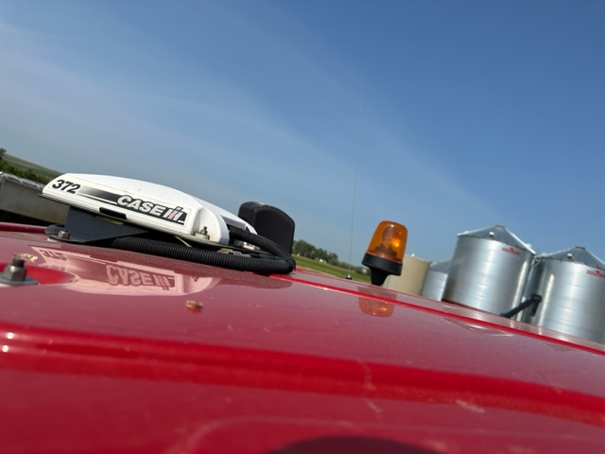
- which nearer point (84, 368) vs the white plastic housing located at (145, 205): point (84, 368)
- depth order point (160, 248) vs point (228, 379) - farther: point (160, 248)
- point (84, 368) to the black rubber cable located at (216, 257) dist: 27 cm
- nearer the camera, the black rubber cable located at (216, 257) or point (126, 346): point (126, 346)
